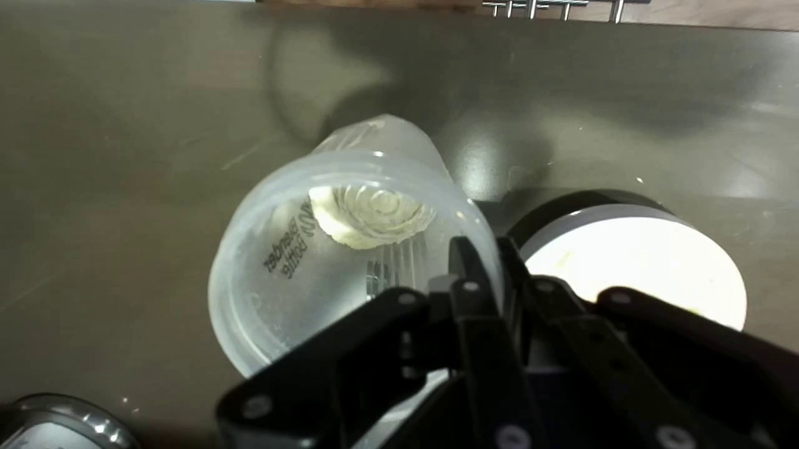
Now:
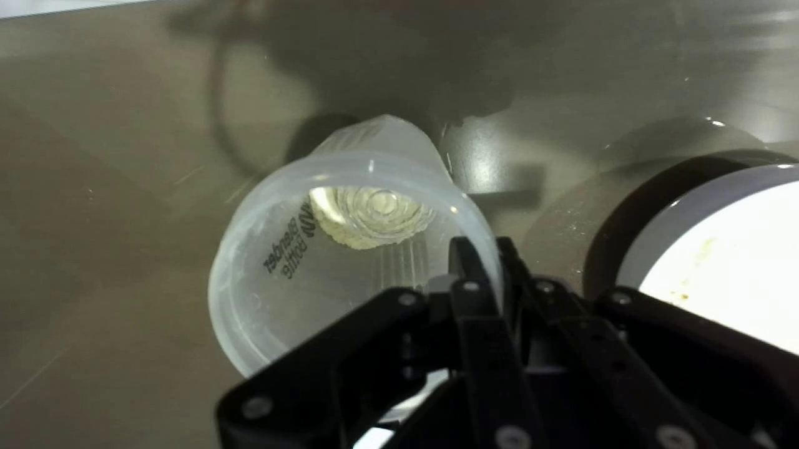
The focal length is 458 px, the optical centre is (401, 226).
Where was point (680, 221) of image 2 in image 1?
[547, 235]
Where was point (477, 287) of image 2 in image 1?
on the gripper
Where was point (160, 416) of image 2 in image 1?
[135, 337]
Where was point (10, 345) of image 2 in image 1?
[20, 256]
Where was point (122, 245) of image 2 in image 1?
[126, 187]
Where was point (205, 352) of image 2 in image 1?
[180, 287]
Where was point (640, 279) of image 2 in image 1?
hidden
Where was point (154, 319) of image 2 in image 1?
[143, 253]
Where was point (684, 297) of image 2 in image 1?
hidden
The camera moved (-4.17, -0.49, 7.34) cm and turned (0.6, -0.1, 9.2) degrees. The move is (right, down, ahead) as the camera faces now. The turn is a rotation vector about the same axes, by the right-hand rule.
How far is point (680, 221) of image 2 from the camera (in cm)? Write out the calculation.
Match in image 1: (547, 235)
Lens distortion: small
Corrected for the turn = (547, 235) rotated by (-0.6, 0.1, -9.2) degrees = (548, 216)
Parallax in x = 548 - 680 = -132 px
Pixels from centre = 548 - 401 = 147 px
Depth = (focal length * move right - pixels from centre * move ahead) / parallax = (458 * (-4.17) - 147 * 7.34) / (-132) = (-1909.86 - 1078.98) / (-132) = -2988.84 / (-132) = 22.6 cm
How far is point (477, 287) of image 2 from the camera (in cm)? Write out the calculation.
Match in image 1: it moves with the camera, so can't triangulate
Estimated depth ≈ 12.8 cm
